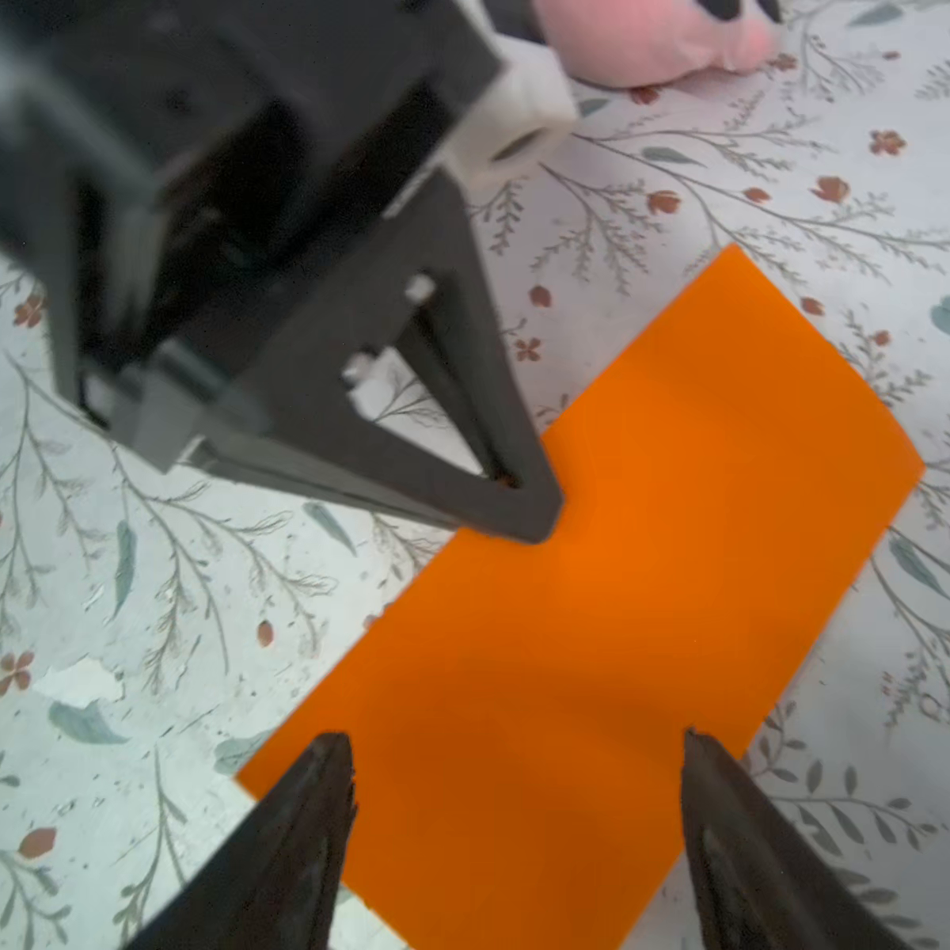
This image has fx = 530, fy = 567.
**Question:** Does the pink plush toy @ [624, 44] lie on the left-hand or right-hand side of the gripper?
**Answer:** It's right for the pink plush toy @ [624, 44].

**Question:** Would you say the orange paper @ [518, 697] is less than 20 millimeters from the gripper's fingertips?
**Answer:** No.

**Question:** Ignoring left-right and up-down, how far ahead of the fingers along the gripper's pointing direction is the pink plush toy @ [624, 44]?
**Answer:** About 22.7 centimeters, forward only.

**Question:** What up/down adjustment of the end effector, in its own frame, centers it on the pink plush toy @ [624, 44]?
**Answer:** You'd move 13.6 centimeters up.

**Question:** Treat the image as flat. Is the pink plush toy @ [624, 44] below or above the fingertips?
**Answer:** In the image, the pink plush toy @ [624, 44] is above the fingertips.

